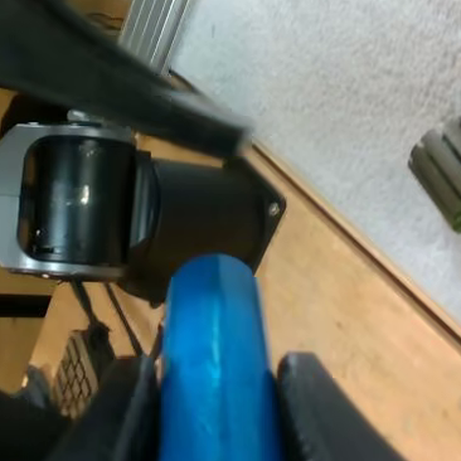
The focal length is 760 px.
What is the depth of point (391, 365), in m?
0.41
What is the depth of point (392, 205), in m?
0.42
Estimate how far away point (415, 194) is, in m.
0.41
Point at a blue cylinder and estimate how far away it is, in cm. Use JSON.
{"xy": [219, 431], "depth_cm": 9.1}
